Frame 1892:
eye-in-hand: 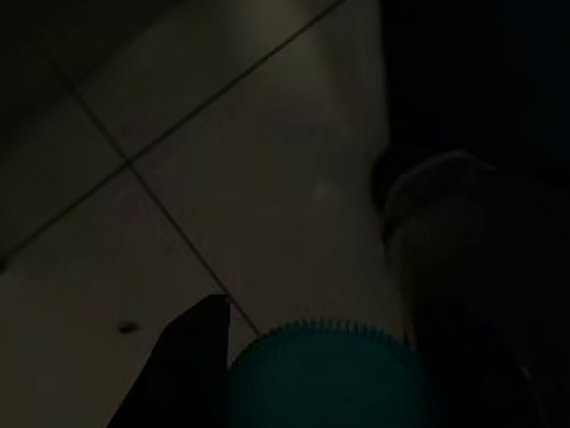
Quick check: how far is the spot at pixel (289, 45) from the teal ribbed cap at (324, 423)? 52.3 cm
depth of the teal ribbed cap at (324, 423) 8.5 cm
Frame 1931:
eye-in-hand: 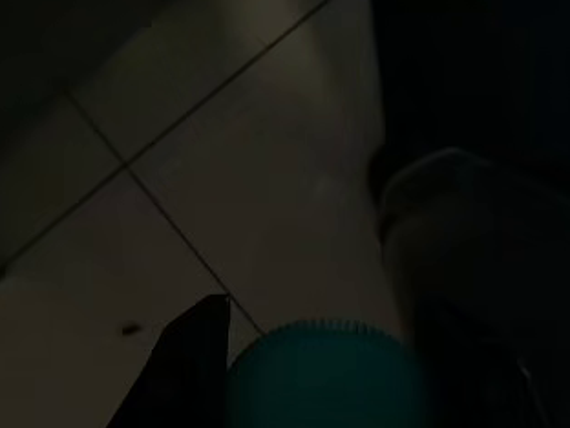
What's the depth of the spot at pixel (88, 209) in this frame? 62.1 cm
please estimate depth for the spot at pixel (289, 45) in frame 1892 58.4 cm
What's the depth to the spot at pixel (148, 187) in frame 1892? 61.3 cm
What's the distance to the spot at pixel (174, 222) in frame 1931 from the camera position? 62.0 cm
